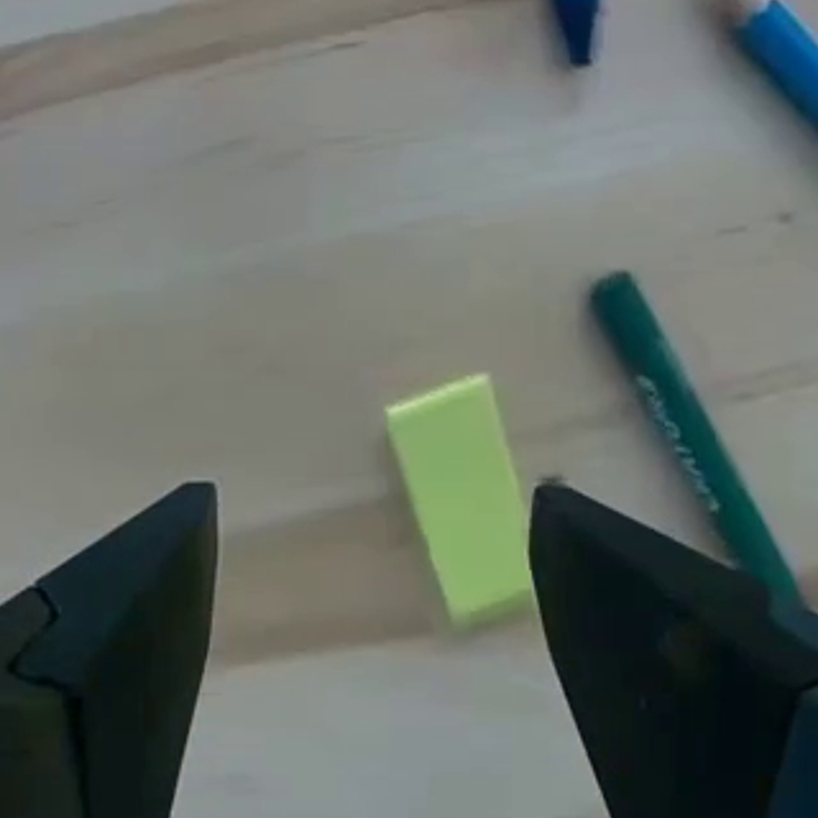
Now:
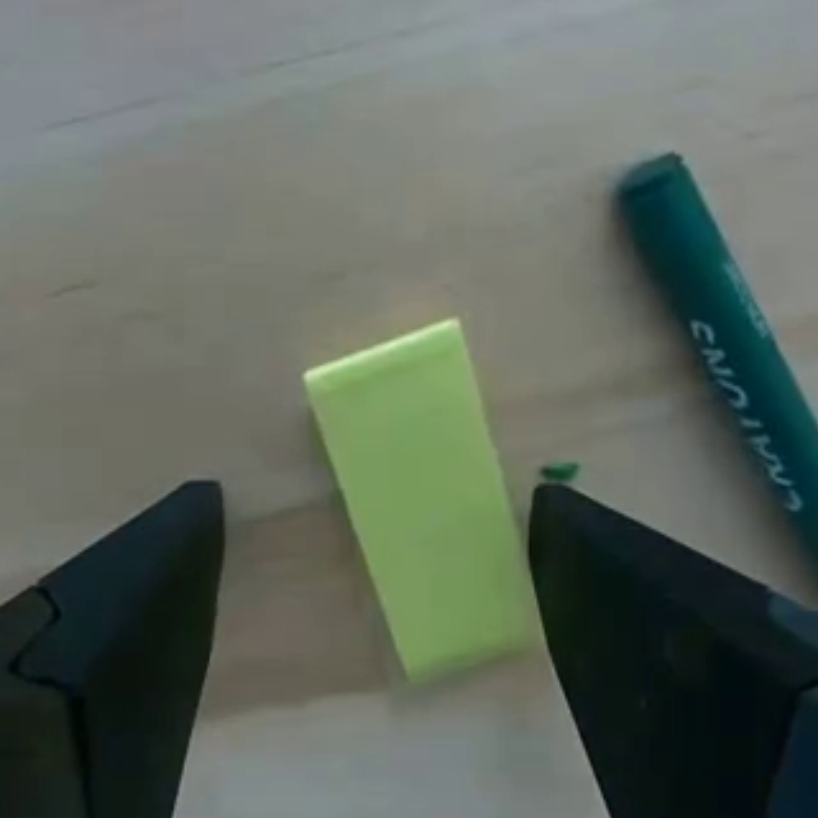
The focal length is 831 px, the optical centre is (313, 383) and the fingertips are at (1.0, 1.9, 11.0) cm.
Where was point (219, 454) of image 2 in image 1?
[319, 463]
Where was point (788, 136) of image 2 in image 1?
[699, 260]
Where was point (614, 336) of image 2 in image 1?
[587, 387]
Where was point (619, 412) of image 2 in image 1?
[591, 440]
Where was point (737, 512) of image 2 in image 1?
[674, 511]
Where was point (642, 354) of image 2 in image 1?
[606, 400]
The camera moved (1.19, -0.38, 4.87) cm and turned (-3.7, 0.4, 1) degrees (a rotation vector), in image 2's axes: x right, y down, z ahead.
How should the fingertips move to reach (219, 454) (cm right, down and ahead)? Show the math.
Same point in image 1: (319, 463)
Lens distortion: small
Without the rotation = (319, 463) rotated by (3.7, -0.4, -1) degrees = (314, 409)
Disparity in x = 314 - 219 = 95 px
Pixels from centre = 314 - 313 = 1 px
Depth = (focal length × move right - pixels from centre × move ahead) / disparity = (831 × 1.19 - 1 × 4.87) / 95 = (988.89 - 4.87) / 95 = 984.02 / 95 = 10.4 cm
Right of the camera = (x - centre x) × depth / focal length = (219 - 313) × 10.4 / 831 = -1.2 cm
Down from the camera = (y - centre y) × depth / focal length = (454 - 383) × 10.4 / 831 = 0.9 cm
From the fingertips = (right, down, depth) - fingertips = (-1.2, 0.9, 10.4) - (1.0, 1.9, 11.0) = (-2.2, -1.0, -0.6) cm
Is that point where the fingertips would close? maybe
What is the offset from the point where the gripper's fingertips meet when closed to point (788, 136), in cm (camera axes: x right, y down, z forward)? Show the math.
Same point in image 1: (699, 260)
Lens distortion: small
Without the rotation = (699, 260) rotated by (3.7, -0.4, -1) degrees = (694, 198)
Disparity in x = 694 - 788 = -94 px
Pixels from centre = 694 - 313 = 381 px
Depth = (focal length × move right - pixels from centre × move ahead) / disparity = (831 × 1.19 - 381 × 4.87) / (-94) = (988.89 - 1855.47) / (-94) = -866.58 / (-94) = 9.2 cm
Right of the camera = (x - centre x) × depth / focal length = (788 - 313) × 9.2 / 831 = 5.3 cm
Down from the camera = (y - centre y) × depth / focal length = (136 - 383) × 9.2 / 831 = -2.7 cm
From the fingertips = (right, down, depth) - fingertips = (5.3, -2.7, 9.2) - (1.0, 1.9, 11.0) = (4.3, -4.6, -1.8) cm
Is that point where the fingertips would close? no
